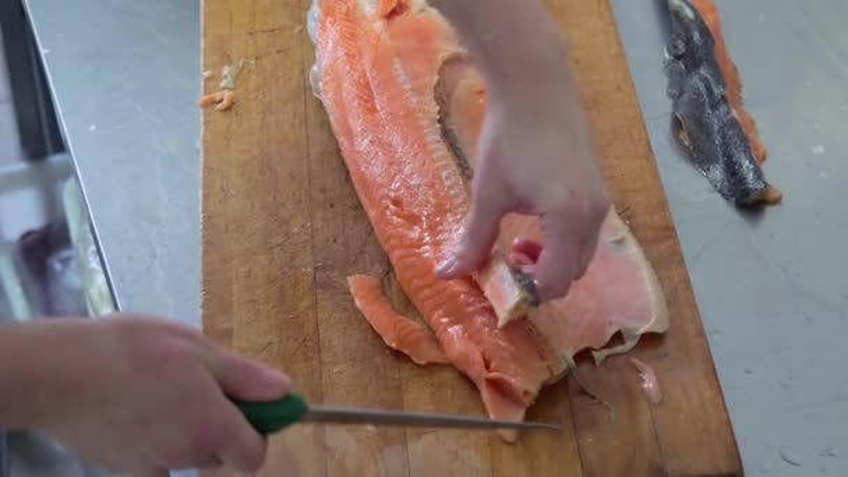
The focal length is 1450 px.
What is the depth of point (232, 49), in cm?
173.8
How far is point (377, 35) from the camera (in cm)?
166.2
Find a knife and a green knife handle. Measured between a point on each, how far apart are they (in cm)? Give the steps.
Knife: at (360, 416), depth ≈ 117.9 cm
Green knife handle: at (274, 413), depth ≈ 112.9 cm
Offset in the image plane ≈ 6.6 cm
Depth offset = 117.9 - 112.9 = 5.0 cm
Straight-line distance = sqrt(offset in the image plane^2 + depth offset^2) = sqrt(6.6^2 + 5.0^2) = 8.3 cm
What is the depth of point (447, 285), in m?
1.478
